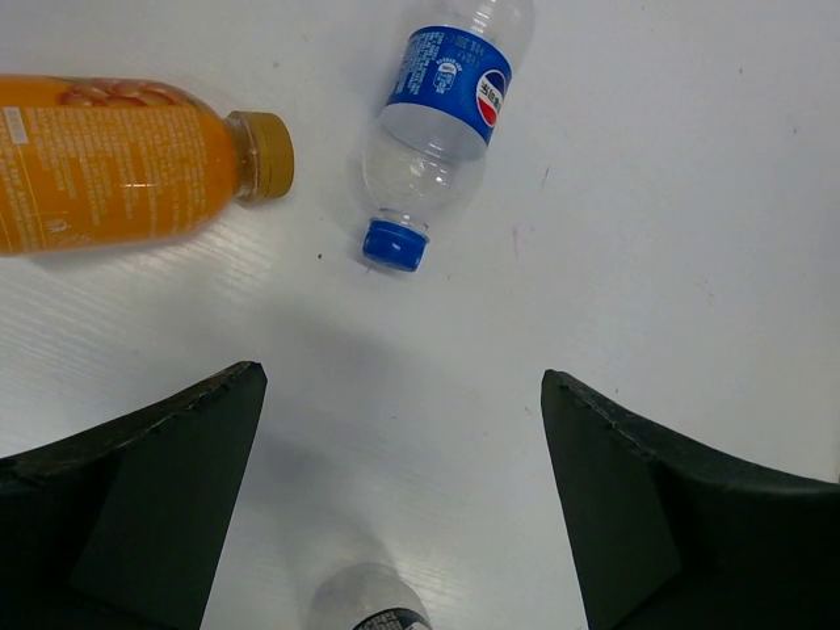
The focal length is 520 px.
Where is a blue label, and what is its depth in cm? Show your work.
Position in the image: (453, 72)
Endpoints: (404, 59), (504, 97)
Span in pixels = √((504 − 404)² + (97 − 59)²) = 107 px
Actual span ≈ 5.2 cm
Depth = focal length × actual span ÷ span in pixels = 520 × 5.2 ÷ 107 = 25.3 cm
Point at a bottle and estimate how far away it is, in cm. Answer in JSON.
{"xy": [112, 160], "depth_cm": 18.0}
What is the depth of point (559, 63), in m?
0.33
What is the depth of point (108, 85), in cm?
18.7
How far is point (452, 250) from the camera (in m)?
0.31
